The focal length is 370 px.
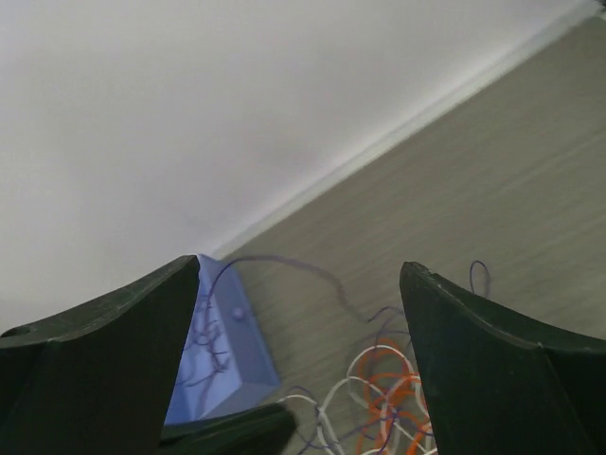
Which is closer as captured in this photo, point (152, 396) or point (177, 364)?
point (152, 396)

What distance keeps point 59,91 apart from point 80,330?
435 millimetres

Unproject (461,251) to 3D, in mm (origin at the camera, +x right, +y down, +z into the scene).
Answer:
(177, 28, 416)

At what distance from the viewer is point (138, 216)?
0.586 m

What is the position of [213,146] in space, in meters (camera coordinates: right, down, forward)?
(-0.125, -0.111, 0.510)

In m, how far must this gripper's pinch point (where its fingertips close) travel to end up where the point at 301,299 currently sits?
0.381

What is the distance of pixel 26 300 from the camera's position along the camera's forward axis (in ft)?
2.285

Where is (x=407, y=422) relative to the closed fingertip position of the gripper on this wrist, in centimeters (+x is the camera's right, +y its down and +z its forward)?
(10.9, 18.4, 23.1)

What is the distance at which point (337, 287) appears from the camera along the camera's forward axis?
0.493 metres

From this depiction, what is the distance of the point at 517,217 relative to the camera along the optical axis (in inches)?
15.53

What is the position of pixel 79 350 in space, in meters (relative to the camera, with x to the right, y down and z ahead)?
(-0.044, 0.024, 0.072)

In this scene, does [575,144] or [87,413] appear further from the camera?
[575,144]

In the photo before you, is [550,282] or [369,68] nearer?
[550,282]

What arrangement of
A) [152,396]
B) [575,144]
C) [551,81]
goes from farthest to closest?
[551,81]
[575,144]
[152,396]

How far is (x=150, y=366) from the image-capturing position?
0.347 ft

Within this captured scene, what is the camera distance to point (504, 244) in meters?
0.392

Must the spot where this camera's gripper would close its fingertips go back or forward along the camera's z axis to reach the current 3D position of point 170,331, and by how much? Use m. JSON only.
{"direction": "back", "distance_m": 0.028}

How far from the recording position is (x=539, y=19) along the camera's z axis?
460 mm

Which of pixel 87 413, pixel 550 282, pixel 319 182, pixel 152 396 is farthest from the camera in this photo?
pixel 319 182

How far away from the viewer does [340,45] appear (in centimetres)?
43.3

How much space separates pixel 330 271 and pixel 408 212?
13.0 centimetres

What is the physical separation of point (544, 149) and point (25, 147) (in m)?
0.610

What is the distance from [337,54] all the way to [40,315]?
0.758m

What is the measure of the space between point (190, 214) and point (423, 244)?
0.370 metres

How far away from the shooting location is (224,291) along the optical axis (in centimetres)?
56.0

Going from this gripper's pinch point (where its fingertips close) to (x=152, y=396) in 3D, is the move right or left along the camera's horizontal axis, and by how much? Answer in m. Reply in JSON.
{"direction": "left", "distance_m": 0.042}

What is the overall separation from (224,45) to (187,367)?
1.562ft
